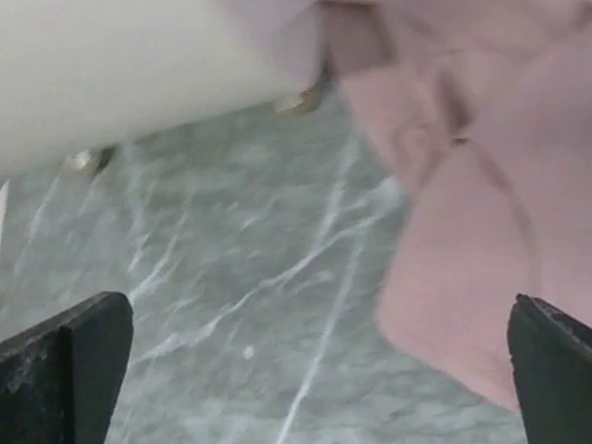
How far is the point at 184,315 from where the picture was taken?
35.7cm

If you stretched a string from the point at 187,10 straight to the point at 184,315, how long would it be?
20.0cm

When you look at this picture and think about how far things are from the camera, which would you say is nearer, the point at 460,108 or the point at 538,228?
the point at 538,228

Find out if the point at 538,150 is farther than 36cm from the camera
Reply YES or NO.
NO

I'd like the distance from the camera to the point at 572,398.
10.3cm

